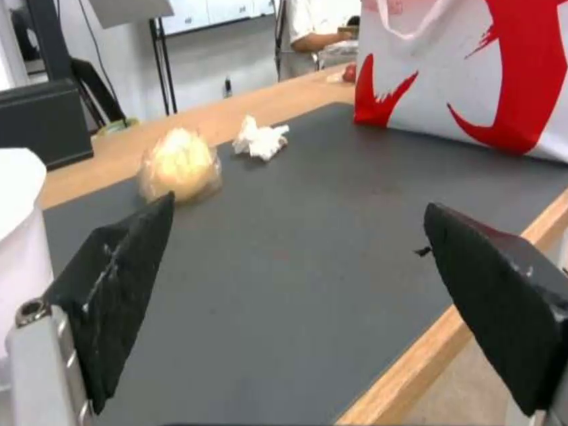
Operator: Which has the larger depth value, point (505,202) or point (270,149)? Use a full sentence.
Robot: Ranking point (505,202) and point (270,149) by depth, the farther comes out as point (270,149).
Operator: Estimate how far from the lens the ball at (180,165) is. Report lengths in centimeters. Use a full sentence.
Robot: Judging by eye, the ball at (180,165) is 34.7 centimeters from the camera.
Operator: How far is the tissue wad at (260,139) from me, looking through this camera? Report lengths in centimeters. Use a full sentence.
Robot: The camera sees the tissue wad at (260,139) at a depth of 43.9 centimeters.
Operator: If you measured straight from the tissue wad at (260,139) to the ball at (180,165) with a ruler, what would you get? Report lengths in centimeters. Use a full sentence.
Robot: Going straight from the tissue wad at (260,139) to the ball at (180,165) covers 12.7 centimeters.
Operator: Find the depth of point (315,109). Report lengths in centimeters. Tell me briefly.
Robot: Point (315,109) appears at a camera distance of 62.0 centimeters.
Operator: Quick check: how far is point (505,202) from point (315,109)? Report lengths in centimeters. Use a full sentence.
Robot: The direct distance between point (505,202) and point (315,109) works out to 36.8 centimeters.
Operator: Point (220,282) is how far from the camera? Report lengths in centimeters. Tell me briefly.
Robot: The camera sees point (220,282) at a depth of 26.2 centimeters.
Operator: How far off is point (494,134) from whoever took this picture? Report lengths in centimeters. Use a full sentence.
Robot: The estimated depth of point (494,134) from the camera is 38.1 centimeters.
